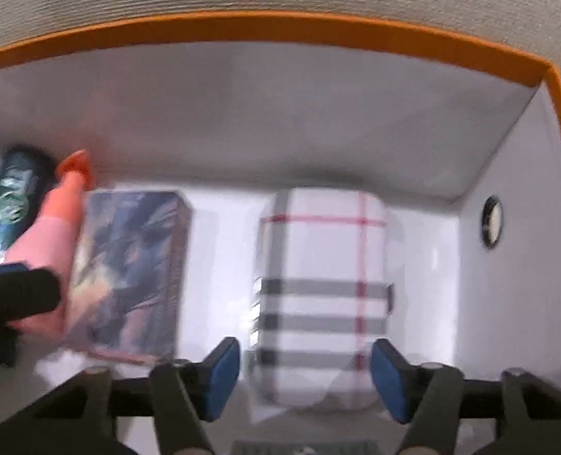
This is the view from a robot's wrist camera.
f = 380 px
### Is the spot at pixel x=185, y=7 more in the foreground than the spot at pixel x=80, y=131?
Yes

### i need the depth for the spot at pixel x=357, y=373
(Unit: mm) A rough figure will do.
The depth is 150 mm.

### From the camera's point of view, which is nearer: the spot at pixel x=73, y=122 or the spot at pixel x=487, y=71?
the spot at pixel x=487, y=71

### Can you estimate how far the spot at pixel x=412, y=280 is from the spot at pixel x=185, y=7 in mm? A rough figure will do.
That's roughly 176 mm.

### For this image, is the spot at pixel x=116, y=338 less than 300 mm away from the camera?
Yes

### Report the depth value at the spot at pixel x=412, y=280. (Unit: mm) A rough figure will do.
That's 194 mm.

